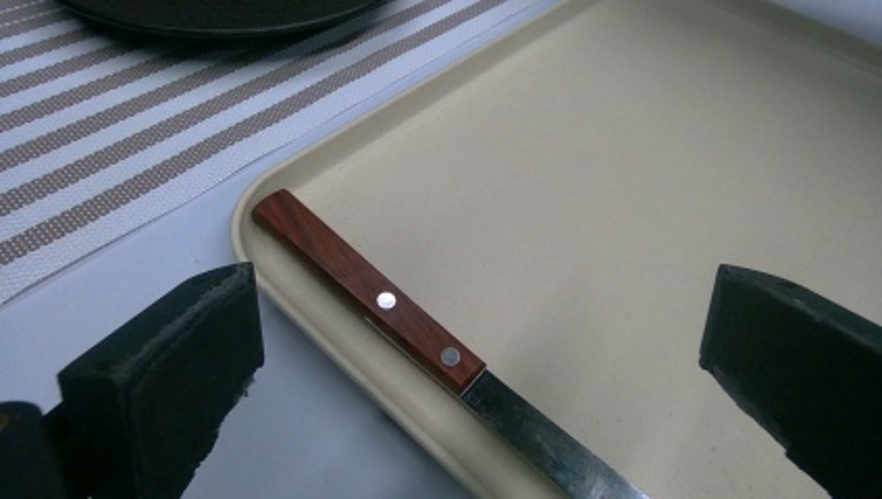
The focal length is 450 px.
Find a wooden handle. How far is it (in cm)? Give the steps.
Position in the image: (408, 327)
Edges: (357, 302), (381, 274)
Size in the image = √((381 - 357)² + (302 - 274)²) = 37 px
True size ≈ 1.3 cm
Distance = focal length · true size / size in the image = 450 · 1.3 / 37 = 15.8 cm
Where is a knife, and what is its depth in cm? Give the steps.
Position in the image: (568, 462)
Edges: (430, 375), (459, 342)
Size in the image = √((459 - 430)² + (375 - 342)²) = 44 px
True size ≈ 1.3 cm
Distance = focal length · true size / size in the image = 450 · 1.3 / 44 = 13.3 cm
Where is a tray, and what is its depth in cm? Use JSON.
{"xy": [643, 148], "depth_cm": 22.4}
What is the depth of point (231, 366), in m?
0.076
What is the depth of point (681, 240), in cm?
19.2
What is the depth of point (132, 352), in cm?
5.7
